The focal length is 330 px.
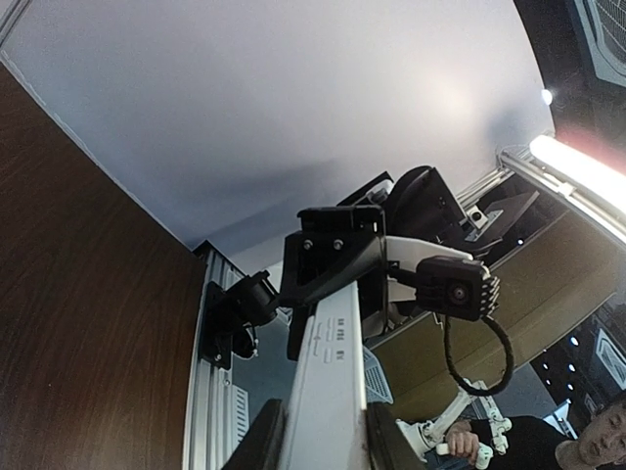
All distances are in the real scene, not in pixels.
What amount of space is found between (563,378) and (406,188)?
540.1 cm

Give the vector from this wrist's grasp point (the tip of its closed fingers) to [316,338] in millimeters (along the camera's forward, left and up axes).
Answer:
(45, 3, 13)

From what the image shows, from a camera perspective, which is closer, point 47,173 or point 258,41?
point 47,173

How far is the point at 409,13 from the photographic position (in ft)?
1.764

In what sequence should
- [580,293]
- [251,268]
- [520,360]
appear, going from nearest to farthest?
[251,268] → [580,293] → [520,360]

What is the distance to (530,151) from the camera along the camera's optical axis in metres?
0.631

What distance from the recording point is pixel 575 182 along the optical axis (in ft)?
1.681

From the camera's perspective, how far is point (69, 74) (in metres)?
0.475

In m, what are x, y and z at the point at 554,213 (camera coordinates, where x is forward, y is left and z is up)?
(2.679, -2.286, 0.305)

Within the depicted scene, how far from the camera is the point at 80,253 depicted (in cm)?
40.4

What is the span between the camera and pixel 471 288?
191mm

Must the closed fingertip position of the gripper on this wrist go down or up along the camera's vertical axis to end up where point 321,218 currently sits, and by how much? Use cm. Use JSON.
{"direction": "up", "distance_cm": 7.2}

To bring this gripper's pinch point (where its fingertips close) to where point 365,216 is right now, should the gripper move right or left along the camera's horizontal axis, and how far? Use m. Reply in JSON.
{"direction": "right", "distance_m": 0.030}

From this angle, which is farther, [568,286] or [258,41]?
[568,286]

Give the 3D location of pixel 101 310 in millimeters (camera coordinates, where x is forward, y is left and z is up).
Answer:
(386, 309, -92)

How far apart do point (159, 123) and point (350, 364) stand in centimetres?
64.2

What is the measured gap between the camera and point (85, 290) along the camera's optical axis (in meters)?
0.379

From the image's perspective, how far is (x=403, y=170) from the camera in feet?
2.404

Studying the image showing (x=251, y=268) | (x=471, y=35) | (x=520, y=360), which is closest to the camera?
(x=471, y=35)

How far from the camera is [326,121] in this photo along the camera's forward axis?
0.645m

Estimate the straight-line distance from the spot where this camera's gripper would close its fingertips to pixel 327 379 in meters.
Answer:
0.016

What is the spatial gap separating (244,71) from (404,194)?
45.3cm

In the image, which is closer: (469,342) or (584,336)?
(469,342)

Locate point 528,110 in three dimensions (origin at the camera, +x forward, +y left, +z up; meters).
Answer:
(0.687, -0.535, 0.347)

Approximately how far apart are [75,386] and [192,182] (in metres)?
0.480

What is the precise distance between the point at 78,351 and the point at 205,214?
1.446 feet

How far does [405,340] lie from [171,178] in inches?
110.04
